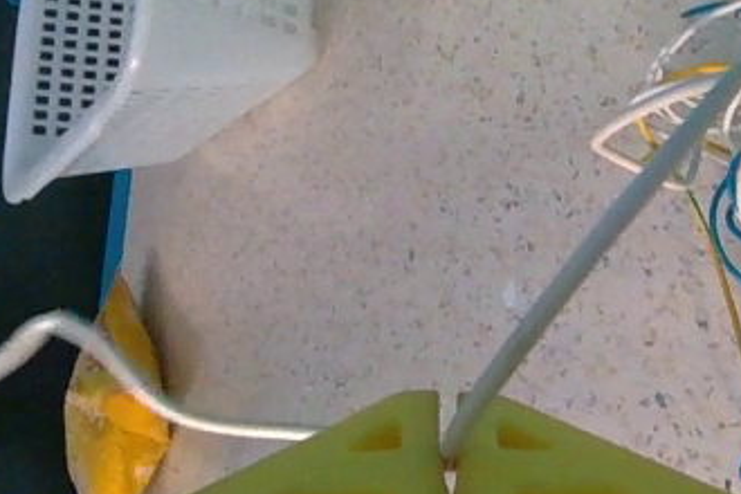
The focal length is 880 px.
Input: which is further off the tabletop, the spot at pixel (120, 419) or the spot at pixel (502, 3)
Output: The spot at pixel (120, 419)
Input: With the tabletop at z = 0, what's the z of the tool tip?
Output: 147 millimeters
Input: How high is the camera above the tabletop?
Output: 207 millimeters
